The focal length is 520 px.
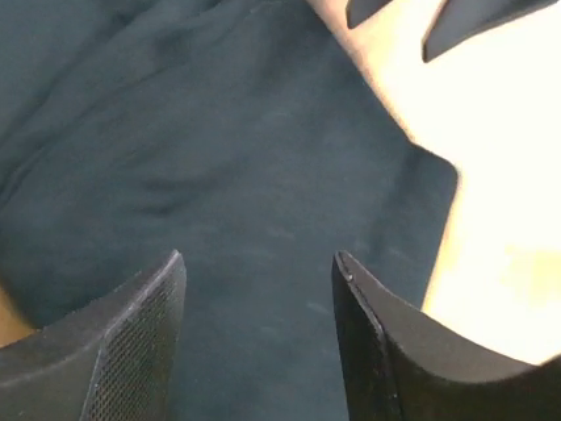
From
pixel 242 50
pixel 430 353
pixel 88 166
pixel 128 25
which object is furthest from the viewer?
pixel 242 50

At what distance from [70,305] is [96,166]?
0.057 metres

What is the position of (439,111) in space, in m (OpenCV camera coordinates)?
(0.125, -0.078, 0.403)

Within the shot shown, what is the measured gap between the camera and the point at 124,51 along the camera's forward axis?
230 millimetres

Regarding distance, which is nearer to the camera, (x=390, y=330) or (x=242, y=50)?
(x=390, y=330)

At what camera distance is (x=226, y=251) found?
0.796 ft

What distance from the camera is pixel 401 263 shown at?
327 millimetres

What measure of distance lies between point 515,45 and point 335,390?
0.446m

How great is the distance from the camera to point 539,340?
426 mm

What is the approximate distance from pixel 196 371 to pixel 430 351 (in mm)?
160

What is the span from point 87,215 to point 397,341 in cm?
15.4

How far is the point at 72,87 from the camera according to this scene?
0.210 metres

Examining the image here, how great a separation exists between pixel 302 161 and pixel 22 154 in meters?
0.147

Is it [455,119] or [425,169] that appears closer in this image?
[425,169]

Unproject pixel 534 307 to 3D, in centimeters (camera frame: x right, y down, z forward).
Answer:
(21.3, 8.1, 43.4)

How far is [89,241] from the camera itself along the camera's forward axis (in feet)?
0.661

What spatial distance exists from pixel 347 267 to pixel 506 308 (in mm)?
322

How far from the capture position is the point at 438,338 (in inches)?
3.31

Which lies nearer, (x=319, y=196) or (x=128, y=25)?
(x=128, y=25)

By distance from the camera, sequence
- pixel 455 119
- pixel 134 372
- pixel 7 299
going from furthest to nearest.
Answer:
pixel 455 119, pixel 7 299, pixel 134 372

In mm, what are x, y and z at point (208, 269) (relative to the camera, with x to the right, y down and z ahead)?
(-33, 26, 234)

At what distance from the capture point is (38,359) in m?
0.074

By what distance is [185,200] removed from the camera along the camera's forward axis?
23.4 centimetres
